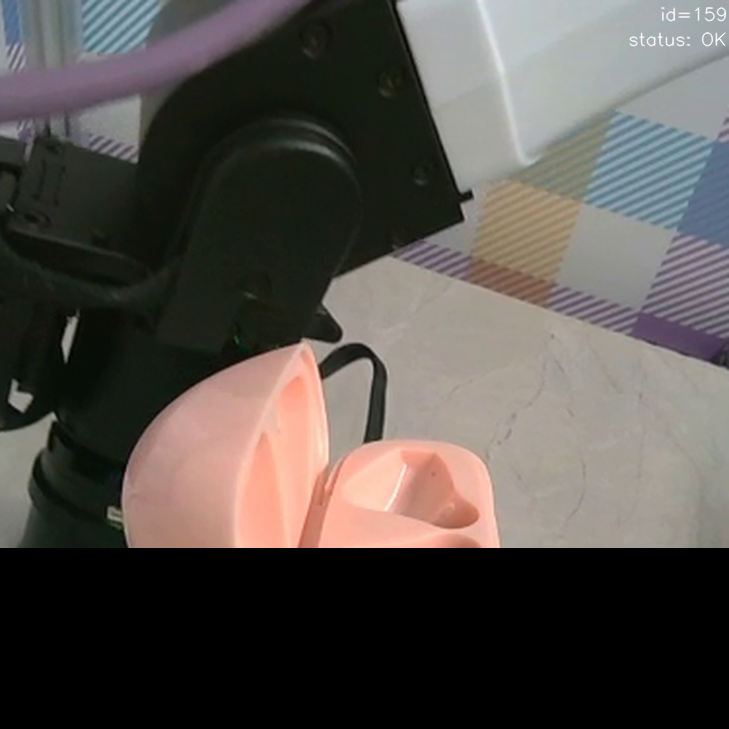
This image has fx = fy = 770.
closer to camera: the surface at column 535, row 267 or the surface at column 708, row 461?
the surface at column 708, row 461
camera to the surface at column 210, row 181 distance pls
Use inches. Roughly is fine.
roughly 6 inches
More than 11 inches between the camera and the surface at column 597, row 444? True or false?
true
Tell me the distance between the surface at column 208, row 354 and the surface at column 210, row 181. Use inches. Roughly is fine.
roughly 2 inches
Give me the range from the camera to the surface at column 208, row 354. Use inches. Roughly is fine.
roughly 7 inches
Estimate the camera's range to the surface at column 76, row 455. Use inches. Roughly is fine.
roughly 8 inches
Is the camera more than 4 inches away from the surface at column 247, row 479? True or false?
false
